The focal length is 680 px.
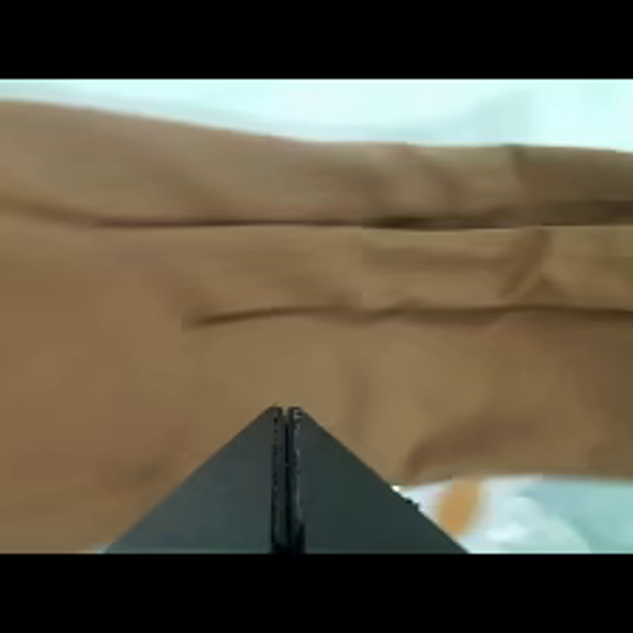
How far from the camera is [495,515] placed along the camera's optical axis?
0.385 meters

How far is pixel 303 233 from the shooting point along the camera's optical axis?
1.016 feet

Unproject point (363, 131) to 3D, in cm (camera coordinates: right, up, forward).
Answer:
(3.2, 9.3, 32.2)

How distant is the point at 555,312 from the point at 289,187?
0.181 meters

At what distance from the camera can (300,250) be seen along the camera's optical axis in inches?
12.13

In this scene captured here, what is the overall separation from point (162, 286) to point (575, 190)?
249 millimetres

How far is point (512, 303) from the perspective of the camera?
37.1 cm

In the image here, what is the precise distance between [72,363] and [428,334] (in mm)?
178

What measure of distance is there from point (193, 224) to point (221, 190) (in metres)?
0.019

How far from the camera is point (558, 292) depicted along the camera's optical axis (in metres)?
0.381

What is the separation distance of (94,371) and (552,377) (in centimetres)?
26.0

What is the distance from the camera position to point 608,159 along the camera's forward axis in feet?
1.303

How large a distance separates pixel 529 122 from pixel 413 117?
0.260 feet

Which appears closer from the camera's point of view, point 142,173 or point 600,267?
point 142,173

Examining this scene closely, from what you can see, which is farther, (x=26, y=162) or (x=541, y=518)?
(x=541, y=518)

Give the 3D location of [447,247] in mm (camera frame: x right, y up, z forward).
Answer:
(78, 41, 346)

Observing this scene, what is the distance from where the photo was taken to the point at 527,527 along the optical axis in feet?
1.306

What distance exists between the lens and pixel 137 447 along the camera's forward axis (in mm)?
284

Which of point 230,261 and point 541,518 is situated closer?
point 230,261

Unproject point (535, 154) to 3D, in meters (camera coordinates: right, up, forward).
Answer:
(0.132, 0.096, 0.373)

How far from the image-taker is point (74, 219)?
0.265 m
